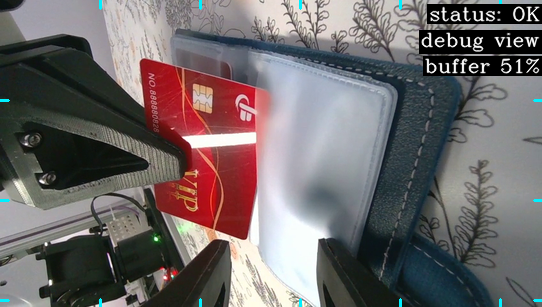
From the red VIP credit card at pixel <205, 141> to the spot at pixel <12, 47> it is 11 cm.
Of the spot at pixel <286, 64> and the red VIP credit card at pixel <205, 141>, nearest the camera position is the spot at pixel <286, 64>.
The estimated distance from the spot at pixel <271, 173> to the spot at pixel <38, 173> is 11 cm.
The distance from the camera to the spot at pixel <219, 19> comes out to 13 cm.
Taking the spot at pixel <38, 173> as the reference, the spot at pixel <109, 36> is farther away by 30 cm.
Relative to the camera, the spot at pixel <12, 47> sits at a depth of 13 cm.
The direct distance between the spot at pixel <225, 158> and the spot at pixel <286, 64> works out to 5 cm.
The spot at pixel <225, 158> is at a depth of 12 cm.
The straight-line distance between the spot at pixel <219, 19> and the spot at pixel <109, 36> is 39 cm.
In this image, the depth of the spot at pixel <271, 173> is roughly 11 cm.
